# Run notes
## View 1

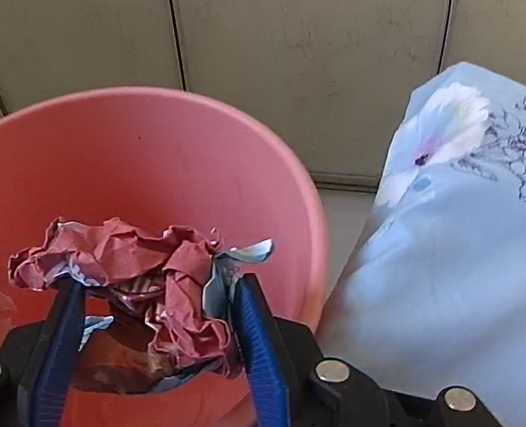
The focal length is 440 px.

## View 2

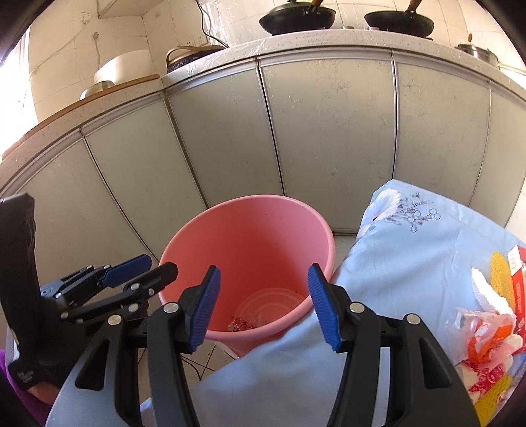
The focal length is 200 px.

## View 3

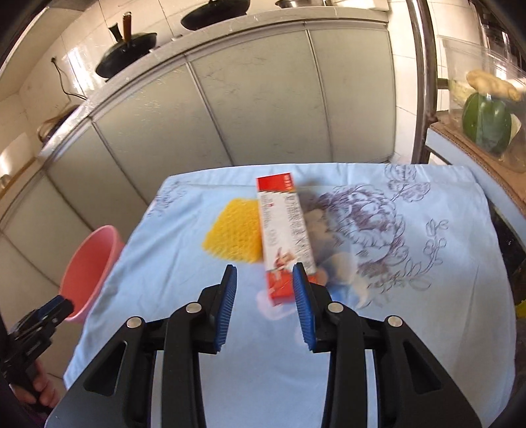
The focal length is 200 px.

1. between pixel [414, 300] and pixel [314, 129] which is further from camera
pixel [314, 129]
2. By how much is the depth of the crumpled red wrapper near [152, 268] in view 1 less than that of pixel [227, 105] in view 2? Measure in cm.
47.4
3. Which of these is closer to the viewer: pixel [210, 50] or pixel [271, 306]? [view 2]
pixel [271, 306]
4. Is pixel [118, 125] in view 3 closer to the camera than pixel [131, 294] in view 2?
No
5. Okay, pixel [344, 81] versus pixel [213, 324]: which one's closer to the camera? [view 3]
pixel [213, 324]
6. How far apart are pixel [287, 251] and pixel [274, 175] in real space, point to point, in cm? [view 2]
42.2
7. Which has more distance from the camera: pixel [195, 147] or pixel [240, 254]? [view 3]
pixel [195, 147]
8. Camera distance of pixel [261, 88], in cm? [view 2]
52.0
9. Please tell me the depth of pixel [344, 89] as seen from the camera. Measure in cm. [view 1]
65.1
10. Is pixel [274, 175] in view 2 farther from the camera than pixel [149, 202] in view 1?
Yes
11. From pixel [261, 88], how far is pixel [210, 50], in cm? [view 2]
40.0
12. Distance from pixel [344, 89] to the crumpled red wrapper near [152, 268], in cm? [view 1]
59.7
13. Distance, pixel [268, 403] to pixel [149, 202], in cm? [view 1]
22.9
